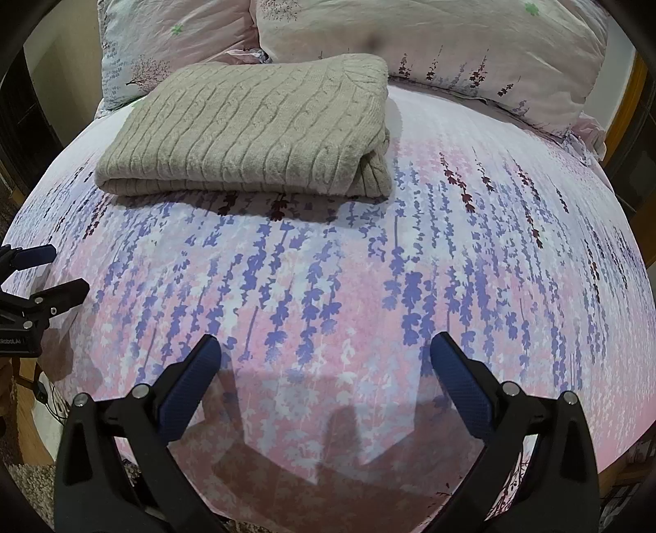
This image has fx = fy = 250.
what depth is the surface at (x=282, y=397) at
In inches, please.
3.9

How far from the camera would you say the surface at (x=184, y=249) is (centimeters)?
13.8

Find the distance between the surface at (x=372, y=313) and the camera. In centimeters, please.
11.8

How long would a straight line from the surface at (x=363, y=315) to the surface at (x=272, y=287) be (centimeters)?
4.8

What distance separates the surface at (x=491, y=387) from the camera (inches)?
2.5

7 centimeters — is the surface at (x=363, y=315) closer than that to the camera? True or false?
false

